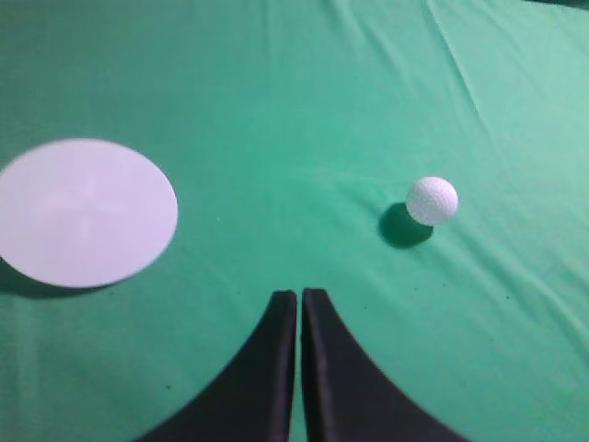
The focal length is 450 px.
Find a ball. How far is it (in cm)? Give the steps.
Position in the image: (433, 198)
Edge pixels: (406, 201), (457, 201)
Span in pixels = 457 - 406 = 51 px
Actual span: about 3.9 cm
Depth = focal length * actual span / span in pixels = 450 * 3.9 / 51 = 34.4 cm
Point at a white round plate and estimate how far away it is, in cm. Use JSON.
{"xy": [88, 207], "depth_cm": 31.6}
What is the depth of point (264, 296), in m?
0.315
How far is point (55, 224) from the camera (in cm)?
30.2
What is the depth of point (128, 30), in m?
0.451
